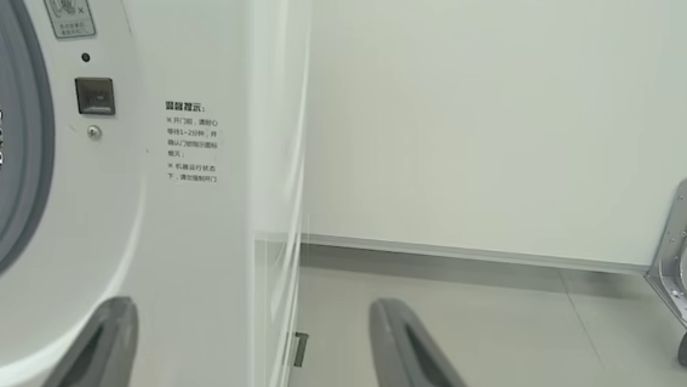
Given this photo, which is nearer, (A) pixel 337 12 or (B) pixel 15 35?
(B) pixel 15 35

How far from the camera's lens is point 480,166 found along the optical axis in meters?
0.992

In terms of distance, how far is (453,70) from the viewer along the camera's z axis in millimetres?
938

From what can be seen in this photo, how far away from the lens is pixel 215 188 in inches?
13.40

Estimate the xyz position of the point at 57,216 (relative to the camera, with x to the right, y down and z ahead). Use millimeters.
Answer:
(-185, 12, 366)

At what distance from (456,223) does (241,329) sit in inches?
27.62

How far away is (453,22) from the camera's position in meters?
0.913

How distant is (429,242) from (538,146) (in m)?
0.218

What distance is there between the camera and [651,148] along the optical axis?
3.200 feet

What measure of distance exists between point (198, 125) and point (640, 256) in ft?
3.014

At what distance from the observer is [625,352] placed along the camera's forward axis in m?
0.957

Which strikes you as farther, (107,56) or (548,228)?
(548,228)

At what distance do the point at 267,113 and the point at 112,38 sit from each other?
0.096 meters

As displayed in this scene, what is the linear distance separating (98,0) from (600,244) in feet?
3.012

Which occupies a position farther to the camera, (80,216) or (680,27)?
(680,27)

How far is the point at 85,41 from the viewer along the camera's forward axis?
1.082 ft

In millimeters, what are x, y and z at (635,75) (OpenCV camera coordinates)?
(393, -154, 936)

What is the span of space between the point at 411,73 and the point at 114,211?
65.0 cm

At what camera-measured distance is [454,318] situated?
39.77 inches

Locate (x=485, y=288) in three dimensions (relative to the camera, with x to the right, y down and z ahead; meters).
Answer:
(0.250, 0.172, 1.111)

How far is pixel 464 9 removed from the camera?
906 mm
